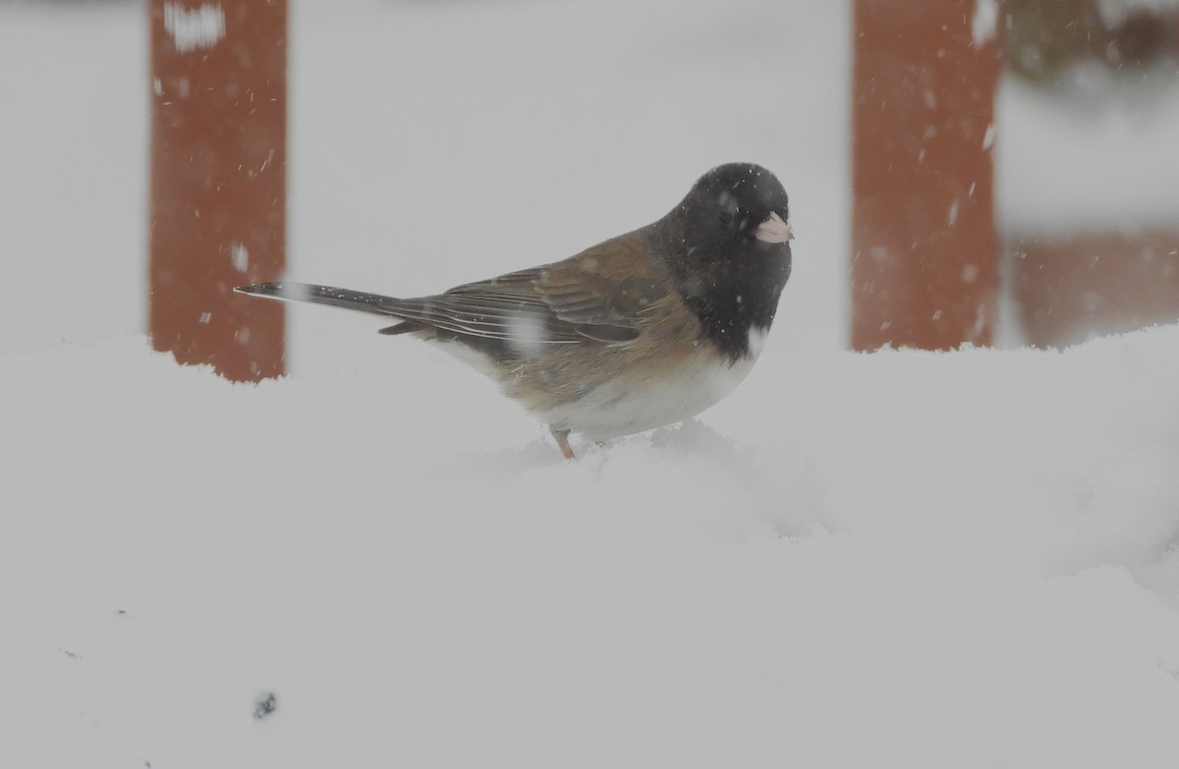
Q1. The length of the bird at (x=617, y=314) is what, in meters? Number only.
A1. 0.136

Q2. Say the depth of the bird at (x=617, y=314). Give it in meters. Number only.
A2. 0.436

